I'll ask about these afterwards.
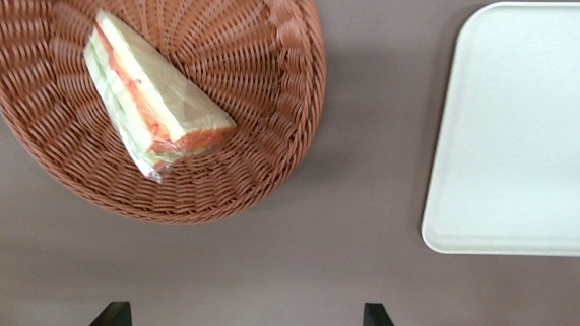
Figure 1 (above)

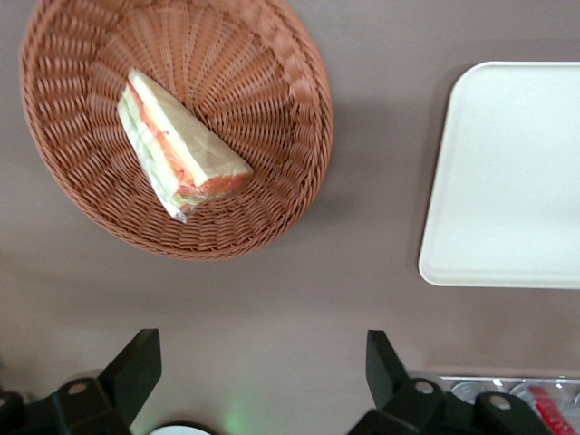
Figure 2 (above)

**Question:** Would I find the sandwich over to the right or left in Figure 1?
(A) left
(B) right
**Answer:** A

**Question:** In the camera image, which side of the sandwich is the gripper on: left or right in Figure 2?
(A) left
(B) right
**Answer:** B

